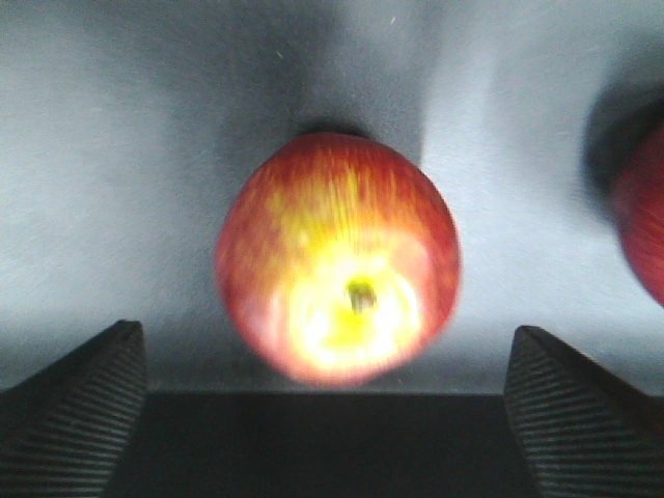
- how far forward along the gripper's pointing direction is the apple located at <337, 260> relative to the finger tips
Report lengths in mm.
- Looks like 16 millimeters.
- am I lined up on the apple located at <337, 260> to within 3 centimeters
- Yep
